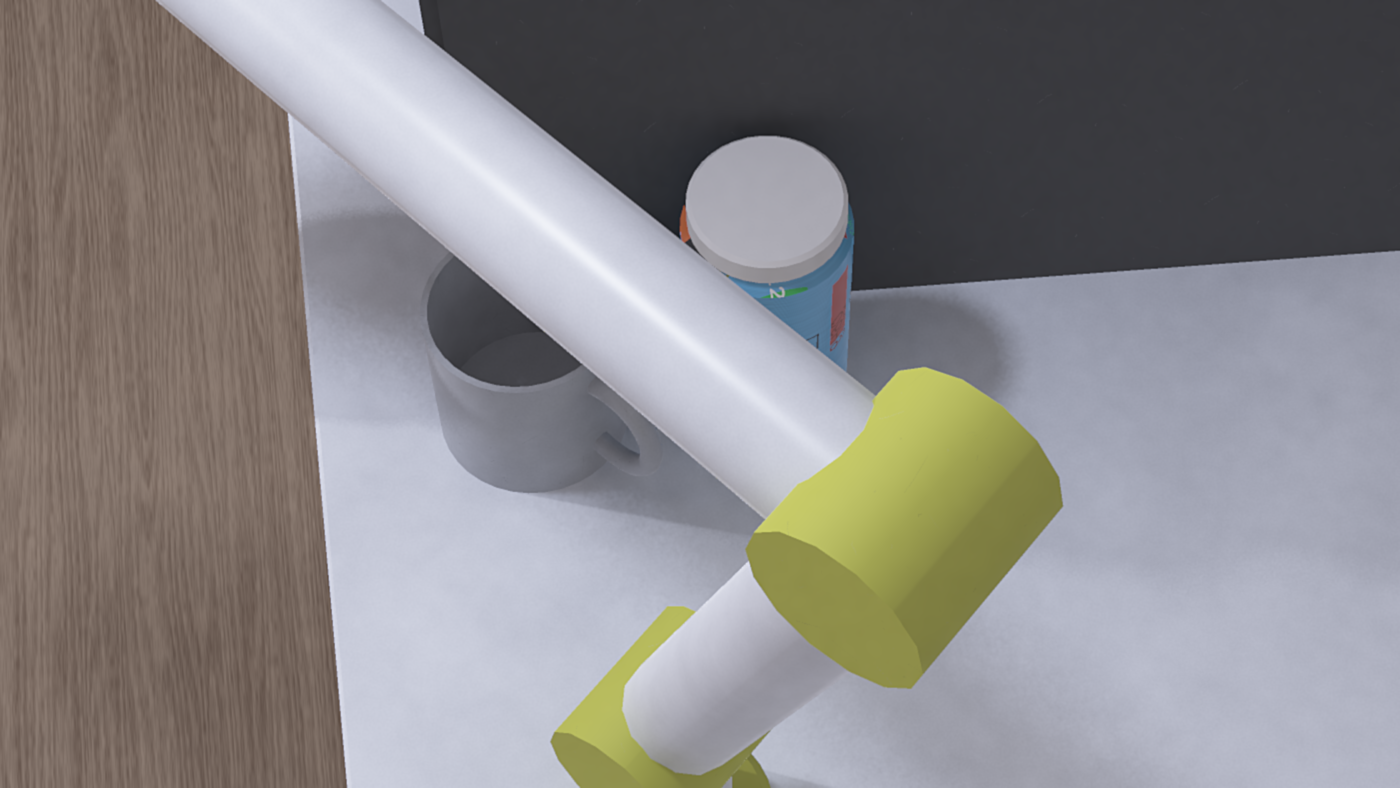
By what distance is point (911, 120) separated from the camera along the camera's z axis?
3.764 ft

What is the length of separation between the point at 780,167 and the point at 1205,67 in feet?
0.610

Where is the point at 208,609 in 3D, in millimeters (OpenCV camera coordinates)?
(-371, 163, 2014)

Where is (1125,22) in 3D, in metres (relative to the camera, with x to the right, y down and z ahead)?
(0.176, -0.153, 1.101)

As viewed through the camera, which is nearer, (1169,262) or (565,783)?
(565,783)

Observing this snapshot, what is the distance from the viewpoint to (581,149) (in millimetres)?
1147

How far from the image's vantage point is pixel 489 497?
1203mm

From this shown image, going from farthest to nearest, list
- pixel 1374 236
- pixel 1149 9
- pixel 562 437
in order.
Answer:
pixel 1374 236, pixel 562 437, pixel 1149 9

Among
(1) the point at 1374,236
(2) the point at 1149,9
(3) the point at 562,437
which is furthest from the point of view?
(1) the point at 1374,236

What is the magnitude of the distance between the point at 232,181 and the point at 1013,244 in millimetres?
1128

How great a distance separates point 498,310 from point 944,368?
0.208 metres

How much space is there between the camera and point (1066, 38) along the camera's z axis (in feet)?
3.632

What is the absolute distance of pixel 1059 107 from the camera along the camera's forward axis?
1.147 m

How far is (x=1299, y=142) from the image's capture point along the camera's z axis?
1182 mm

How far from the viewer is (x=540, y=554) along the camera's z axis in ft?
3.897

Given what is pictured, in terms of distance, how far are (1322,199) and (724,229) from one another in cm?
29.9

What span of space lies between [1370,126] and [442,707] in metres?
0.480

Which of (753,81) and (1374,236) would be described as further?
(1374,236)

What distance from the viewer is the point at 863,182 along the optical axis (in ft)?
3.882

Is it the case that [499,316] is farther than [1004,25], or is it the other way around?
[499,316]

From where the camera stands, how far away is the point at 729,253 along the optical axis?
1.099 m

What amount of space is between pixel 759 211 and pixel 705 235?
2.5 cm

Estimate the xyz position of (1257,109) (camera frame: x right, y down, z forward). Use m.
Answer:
(0.242, -0.124, 1.159)
